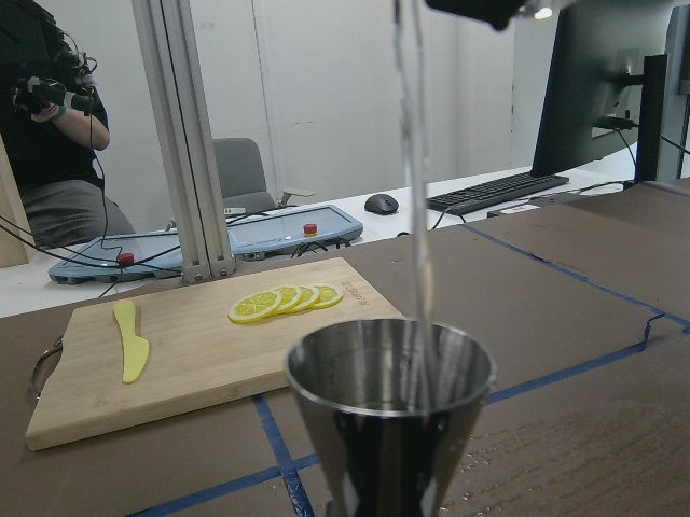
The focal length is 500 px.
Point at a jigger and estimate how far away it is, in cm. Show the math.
Location: (389, 451)
Opposite edges: (303, 417), (475, 417)
Span in pixels = 475 − 303 = 172 px
Actual span ≈ 3.8 cm
Depth = focal length × actual span / span in pixels = 500 × 3.8 / 172 = 11.0 cm
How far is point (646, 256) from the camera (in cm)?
63.2
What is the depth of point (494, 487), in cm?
31.2
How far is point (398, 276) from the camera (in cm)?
63.6
